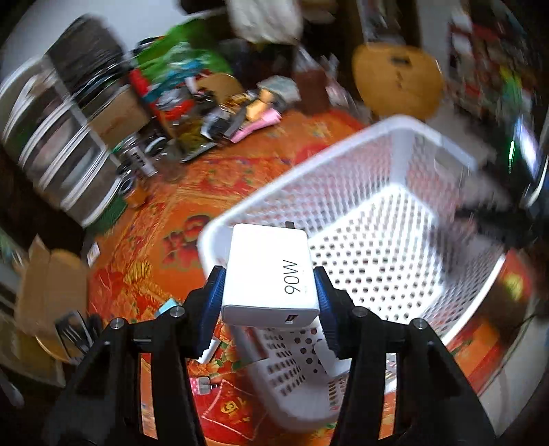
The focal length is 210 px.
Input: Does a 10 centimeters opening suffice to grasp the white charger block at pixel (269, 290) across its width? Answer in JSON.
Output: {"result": true}
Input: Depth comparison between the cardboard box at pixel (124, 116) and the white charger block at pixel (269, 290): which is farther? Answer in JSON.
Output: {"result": "cardboard box"}
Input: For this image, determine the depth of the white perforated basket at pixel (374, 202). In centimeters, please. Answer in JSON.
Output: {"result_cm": 30.4}
